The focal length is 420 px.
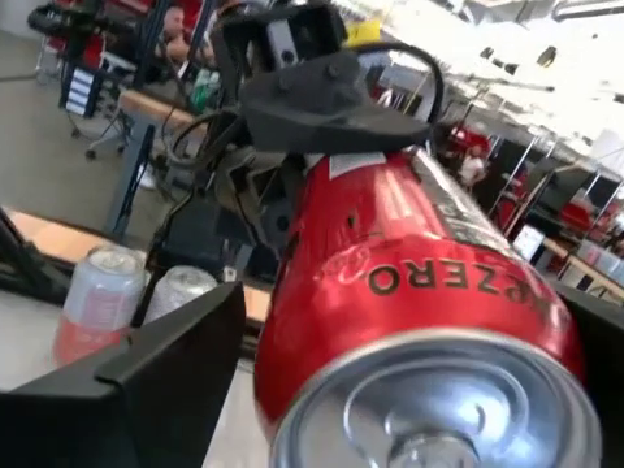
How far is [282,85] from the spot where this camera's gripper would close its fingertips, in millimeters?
107

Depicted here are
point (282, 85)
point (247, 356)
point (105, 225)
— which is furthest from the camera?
point (105, 225)

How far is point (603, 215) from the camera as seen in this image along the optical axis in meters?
3.716

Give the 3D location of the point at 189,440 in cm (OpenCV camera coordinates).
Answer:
(-2.2, 3.8, 8.0)

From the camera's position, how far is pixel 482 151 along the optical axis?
14.804ft

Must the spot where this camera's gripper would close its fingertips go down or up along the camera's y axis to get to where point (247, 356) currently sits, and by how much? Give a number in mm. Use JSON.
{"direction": "down", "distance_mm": 148}

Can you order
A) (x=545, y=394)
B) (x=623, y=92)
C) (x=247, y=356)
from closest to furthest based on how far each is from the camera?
(x=545, y=394)
(x=247, y=356)
(x=623, y=92)

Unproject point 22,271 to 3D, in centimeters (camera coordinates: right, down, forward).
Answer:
(-33.3, 4.3, 51.7)

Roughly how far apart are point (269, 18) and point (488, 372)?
0.175m

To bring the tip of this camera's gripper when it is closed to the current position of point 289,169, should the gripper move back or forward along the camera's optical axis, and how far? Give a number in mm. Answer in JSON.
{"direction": "forward", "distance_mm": 96}

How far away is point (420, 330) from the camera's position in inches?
2.45

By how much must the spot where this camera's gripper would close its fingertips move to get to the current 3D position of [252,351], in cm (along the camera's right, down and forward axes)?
(-9.9, 14.1, 47.6)

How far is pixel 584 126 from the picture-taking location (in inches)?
162.46

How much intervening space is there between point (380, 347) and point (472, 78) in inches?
201.38

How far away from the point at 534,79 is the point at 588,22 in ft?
2.213

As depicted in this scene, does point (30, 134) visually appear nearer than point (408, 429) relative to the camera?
No

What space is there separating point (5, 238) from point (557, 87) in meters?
4.921

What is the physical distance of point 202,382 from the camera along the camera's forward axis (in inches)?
3.29

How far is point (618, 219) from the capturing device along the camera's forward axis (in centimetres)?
369.3

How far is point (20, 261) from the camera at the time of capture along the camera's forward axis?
1.671 ft

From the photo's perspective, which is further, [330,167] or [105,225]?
[105,225]

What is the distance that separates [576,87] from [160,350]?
5.102 meters

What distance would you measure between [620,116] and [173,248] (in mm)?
4867

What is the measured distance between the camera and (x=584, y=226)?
364.0 cm

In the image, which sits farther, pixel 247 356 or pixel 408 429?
pixel 247 356

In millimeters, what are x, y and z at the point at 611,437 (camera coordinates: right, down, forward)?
(55, 38, 73)

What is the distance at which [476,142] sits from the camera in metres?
4.518
